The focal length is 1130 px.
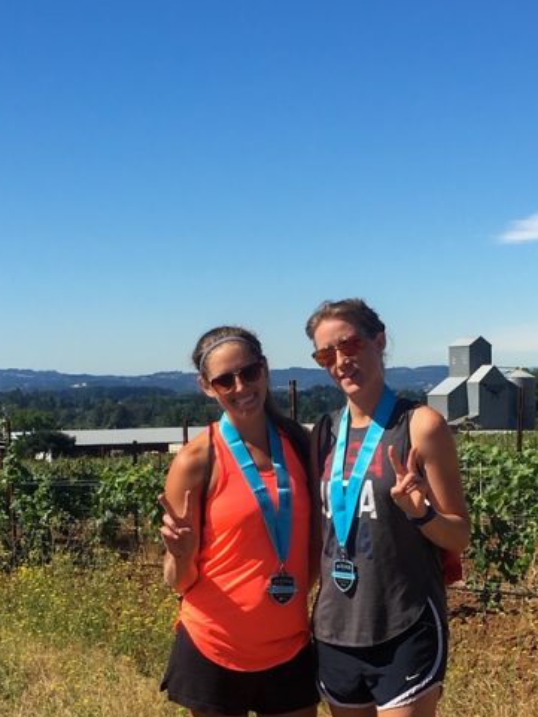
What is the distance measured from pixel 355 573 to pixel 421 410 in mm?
480

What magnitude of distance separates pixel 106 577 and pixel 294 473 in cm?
707

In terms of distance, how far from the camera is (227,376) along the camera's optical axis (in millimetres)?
3122

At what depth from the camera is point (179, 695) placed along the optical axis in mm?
3142

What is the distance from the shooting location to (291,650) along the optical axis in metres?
3.09

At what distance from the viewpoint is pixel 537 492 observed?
34.1 ft

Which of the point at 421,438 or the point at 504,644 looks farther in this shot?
the point at 504,644

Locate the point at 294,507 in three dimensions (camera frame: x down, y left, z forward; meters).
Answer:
(0.41, -0.07, 3.12)

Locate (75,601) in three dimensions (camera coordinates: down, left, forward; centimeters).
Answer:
(192, 154, 886)

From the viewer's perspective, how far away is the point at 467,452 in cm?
1224

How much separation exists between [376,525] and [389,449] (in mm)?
207

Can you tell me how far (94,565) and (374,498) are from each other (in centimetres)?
919

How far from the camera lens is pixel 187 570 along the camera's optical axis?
10.1 ft

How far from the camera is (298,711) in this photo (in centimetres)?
312

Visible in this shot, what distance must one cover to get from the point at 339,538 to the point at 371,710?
1.65 feet

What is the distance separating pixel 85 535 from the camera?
48.1 feet

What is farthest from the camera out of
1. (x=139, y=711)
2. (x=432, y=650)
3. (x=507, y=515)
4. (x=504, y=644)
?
(x=507, y=515)

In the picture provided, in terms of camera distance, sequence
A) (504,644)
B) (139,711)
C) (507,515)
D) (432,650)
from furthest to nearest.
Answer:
(507,515) > (504,644) > (139,711) > (432,650)

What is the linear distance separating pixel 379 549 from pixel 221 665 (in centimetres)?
56

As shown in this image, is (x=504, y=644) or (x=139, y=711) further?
(x=504, y=644)

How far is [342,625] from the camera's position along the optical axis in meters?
3.03

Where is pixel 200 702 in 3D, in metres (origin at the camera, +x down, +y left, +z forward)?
(0.97, 0.19, 3.10)

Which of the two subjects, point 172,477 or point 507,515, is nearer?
point 172,477
